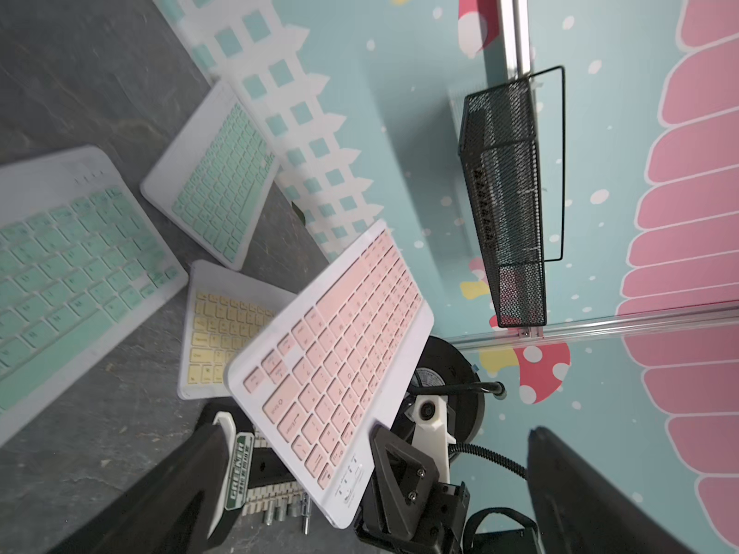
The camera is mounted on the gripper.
sideways offset the pink-keyed keypad @ (334,354) vs gripper
=> Roughly 32 millimeters left for the pink-keyed keypad @ (334,354).
How far does the arm still need to advance before the fingertips are even with the pink-keyed keypad @ (334,354)?
=> 138 millimeters forward.
